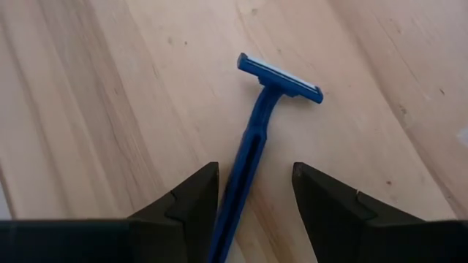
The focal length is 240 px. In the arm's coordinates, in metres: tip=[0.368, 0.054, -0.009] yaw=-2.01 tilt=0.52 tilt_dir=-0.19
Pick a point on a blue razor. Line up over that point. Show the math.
Blue razor: pixel (257, 139)
Spot straight below the gripper: (257, 174)
Error right in the picture: about 0.001 m
Error up in the picture: about 0.017 m
Picture right, in the arm's axes = (cos(yaw), sin(yaw)) = (cos(-2.01), sin(-2.01)) = (-0.425, -0.905)
Picture up, in the arm's axes = (-sin(yaw), cos(yaw)) = (0.905, -0.425)
Move = error right * picture right + error up * picture up = 0.001 * (-0.425, -0.905) + 0.017 * (0.905, -0.425) = (0.015, -0.008) m
Target = tip + move = (0.368, 0.054) + (0.015, -0.008) = (0.383, 0.046) m
Distance to move = sqrt(0.015^2 + (-0.008)^2) = 0.017 m
Lined up before the move (within 0.02 m)? 0.017 < 0.02, so yes
